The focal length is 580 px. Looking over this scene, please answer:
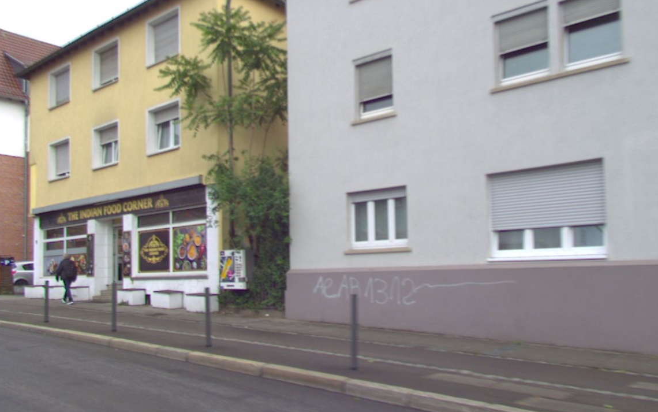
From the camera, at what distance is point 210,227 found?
14643 mm

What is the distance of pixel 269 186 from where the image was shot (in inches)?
566

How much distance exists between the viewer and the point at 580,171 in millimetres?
10047

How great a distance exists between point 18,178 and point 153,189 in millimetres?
20406

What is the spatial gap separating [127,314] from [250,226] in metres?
4.30

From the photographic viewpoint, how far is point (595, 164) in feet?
32.4

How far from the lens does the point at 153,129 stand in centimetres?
1895

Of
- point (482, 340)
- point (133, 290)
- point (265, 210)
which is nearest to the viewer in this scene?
point (482, 340)

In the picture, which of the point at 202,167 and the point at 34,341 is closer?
the point at 34,341

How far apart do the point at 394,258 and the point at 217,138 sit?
6757 millimetres

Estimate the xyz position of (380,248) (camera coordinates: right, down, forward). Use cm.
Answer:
(115, 91, 1278)

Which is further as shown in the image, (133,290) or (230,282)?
(133,290)

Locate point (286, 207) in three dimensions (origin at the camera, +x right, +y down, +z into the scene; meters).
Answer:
(-0.99, 0.03, 13.69)

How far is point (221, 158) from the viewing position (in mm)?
16352

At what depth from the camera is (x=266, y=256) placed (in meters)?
15.3

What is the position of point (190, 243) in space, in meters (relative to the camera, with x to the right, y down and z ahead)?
(-4.12, 1.10, 17.31)

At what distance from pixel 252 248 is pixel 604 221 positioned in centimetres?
937

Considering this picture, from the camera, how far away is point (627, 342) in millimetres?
9041

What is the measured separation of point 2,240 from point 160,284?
20.1m

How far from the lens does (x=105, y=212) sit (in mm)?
20338

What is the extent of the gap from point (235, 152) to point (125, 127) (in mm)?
5311

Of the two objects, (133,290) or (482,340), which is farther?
(133,290)

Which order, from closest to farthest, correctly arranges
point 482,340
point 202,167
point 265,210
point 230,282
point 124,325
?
point 482,340
point 124,325
point 265,210
point 230,282
point 202,167
